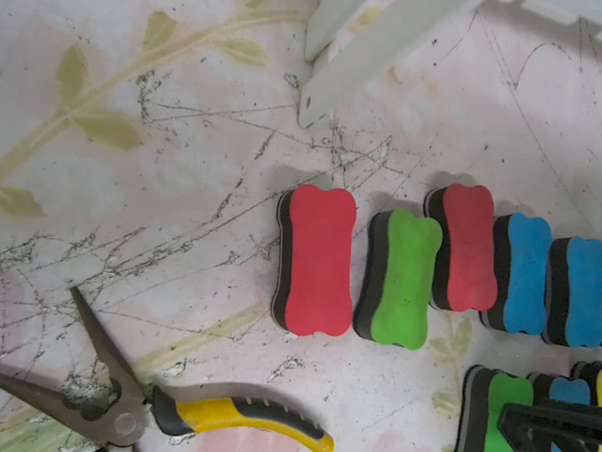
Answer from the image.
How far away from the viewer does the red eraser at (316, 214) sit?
The red eraser at (316, 214) sits about 21.1 centimetres away.

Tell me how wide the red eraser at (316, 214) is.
I'd say 3.6 centimetres.

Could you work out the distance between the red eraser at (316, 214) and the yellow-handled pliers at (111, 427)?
13.0 centimetres or so.

